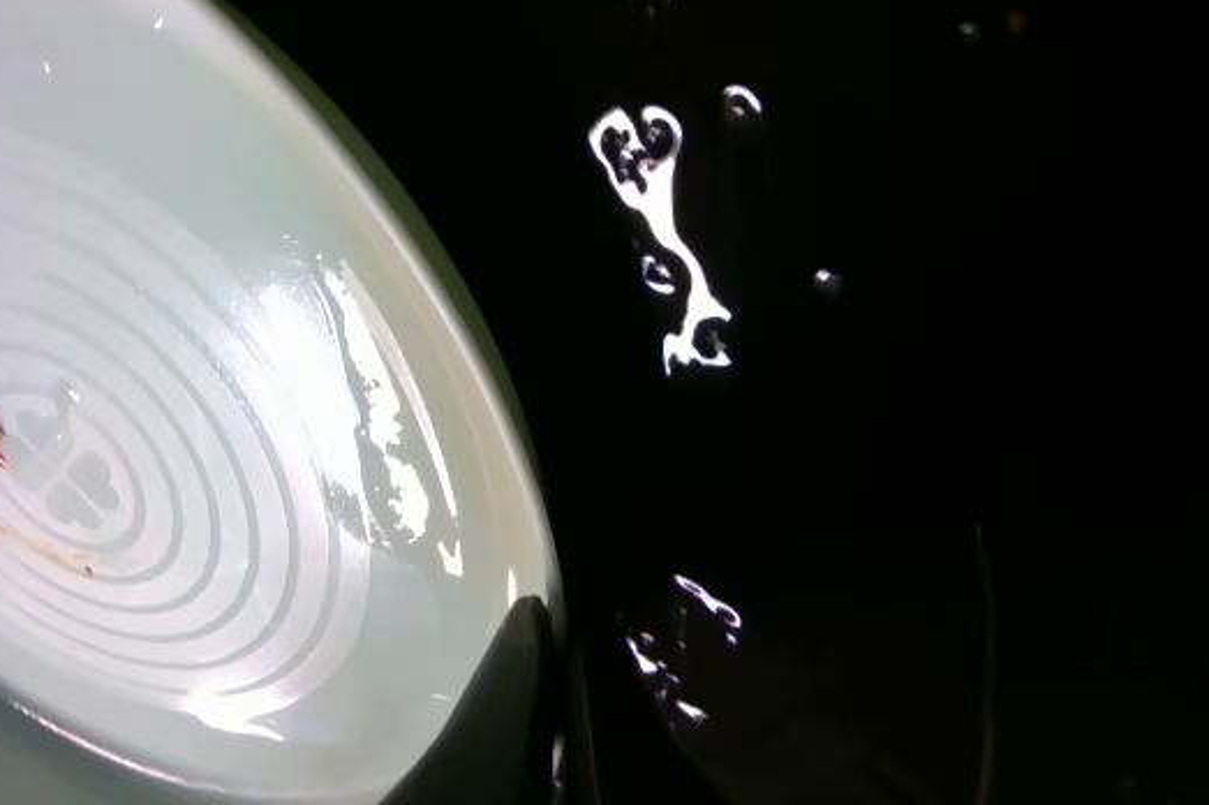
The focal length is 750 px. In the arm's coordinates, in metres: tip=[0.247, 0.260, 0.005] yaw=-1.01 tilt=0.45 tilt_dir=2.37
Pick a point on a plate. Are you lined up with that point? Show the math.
Plate: at (179, 491)
Where the gripper would land: (599, 576)
Gap right in the image ≈ -0.073 m
Gap up in the image ≈ -0.001 m
Image right, in the arm's axes = (cos(yaw), sin(yaw)) = (cos(-1.01), sin(-1.01)) = (0.532, -0.847)
Image up, in the arm's axes = (-sin(yaw), cos(yaw)) = (0.847, 0.532)
Move = gap right · image right + gap up · image up = -0.073 · (0.532, -0.847) + (-0.001) · (0.847, 0.532) = (-0.040, 0.061) m
Goal = tip + move = (0.247, 0.260) + (-0.040, 0.061) = (0.207, 0.321) m
Distance to move = √((-0.040)² + 0.061²) = 0.073 m
Lined up (within 0.02 m)? 0.073 ≥ 0.02, so no
